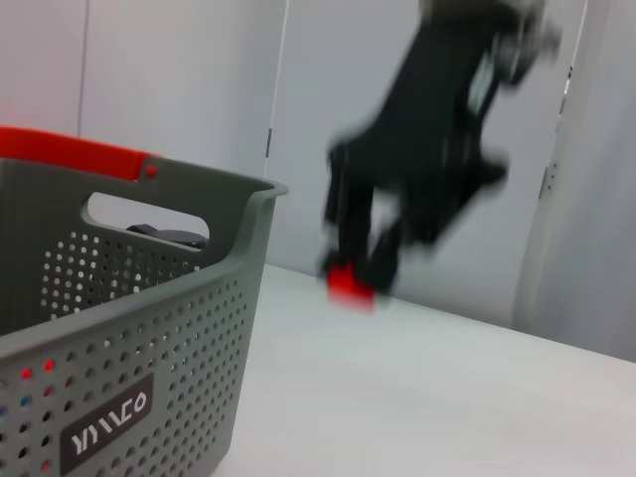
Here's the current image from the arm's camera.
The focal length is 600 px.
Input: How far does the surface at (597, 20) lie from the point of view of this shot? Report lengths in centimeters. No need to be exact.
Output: 79 cm
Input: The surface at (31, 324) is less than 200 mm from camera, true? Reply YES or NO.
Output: NO
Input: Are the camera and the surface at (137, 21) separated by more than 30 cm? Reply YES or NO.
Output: YES
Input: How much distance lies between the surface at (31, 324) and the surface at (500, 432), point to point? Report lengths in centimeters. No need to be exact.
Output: 41 cm
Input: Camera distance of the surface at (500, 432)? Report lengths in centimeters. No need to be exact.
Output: 53 cm
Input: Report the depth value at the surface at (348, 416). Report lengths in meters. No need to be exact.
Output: 0.52 m
